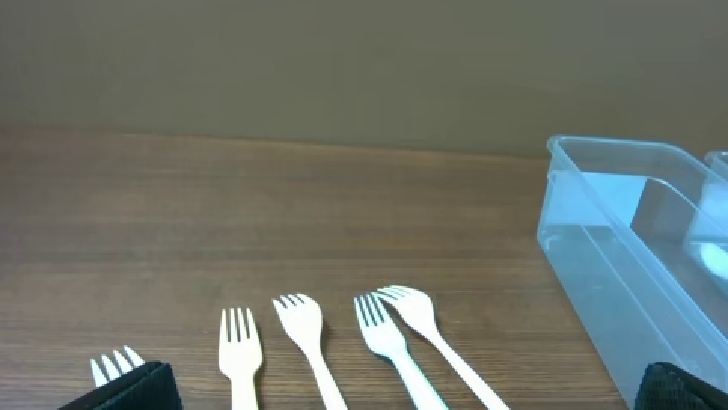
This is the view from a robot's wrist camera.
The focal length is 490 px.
Pixel x=33, y=157 sits deeper in the scene than pixel x=214, y=269, by 154 millimeters.
Pixel x=403, y=65 sits deeper in the scene than pixel x=621, y=285, by 279 millimeters.
Pixel x=293, y=253 sits deeper in the scene than pixel x=303, y=323, by 80 millimeters.
In this image, the depth of pixel x=663, y=20 is roughly 544 millimeters.
distance from pixel x=303, y=323 to pixel x=214, y=269 is roughly 100 millimeters
